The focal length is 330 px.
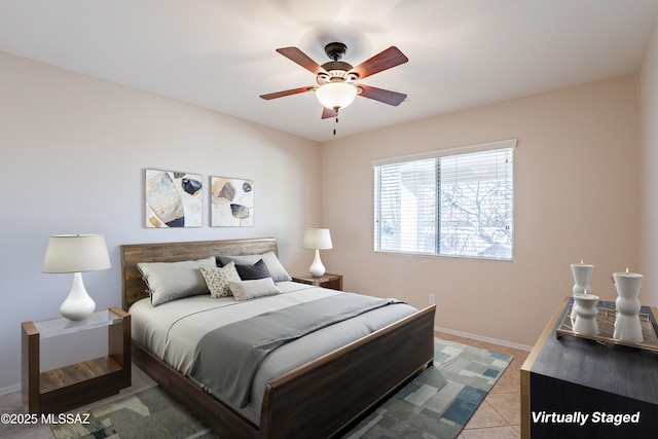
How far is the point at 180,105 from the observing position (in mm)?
3596

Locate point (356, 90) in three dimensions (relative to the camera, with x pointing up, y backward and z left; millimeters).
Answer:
(906, -2350, -192)

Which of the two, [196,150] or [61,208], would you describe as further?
[196,150]

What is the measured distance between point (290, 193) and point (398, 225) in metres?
1.60

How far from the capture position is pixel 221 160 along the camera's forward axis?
397cm

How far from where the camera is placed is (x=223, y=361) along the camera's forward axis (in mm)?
2006

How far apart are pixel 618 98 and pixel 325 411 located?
139 inches

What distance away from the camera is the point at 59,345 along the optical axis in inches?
112

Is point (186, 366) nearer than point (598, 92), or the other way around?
point (186, 366)

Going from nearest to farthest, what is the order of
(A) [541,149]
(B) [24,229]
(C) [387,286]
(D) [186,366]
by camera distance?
(D) [186,366]
(B) [24,229]
(A) [541,149]
(C) [387,286]

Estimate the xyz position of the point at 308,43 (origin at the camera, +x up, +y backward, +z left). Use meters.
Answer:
(1.28, -2.43, 0.15)

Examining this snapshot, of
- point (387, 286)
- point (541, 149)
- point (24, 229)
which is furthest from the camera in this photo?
point (387, 286)

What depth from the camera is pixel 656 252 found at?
2.28 meters

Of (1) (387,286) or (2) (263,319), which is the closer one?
(2) (263,319)

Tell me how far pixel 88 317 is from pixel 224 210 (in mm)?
1748

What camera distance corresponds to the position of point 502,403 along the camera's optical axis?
96.0 inches

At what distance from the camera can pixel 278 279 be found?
155 inches

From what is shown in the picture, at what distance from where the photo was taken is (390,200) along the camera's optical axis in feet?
15.0

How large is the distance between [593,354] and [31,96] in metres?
4.01

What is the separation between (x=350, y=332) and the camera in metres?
2.31

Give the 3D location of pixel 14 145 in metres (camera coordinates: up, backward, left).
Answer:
(0.58, -2.60, 2.45)

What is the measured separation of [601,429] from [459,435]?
1.23 m

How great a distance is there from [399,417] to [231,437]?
1.09 m
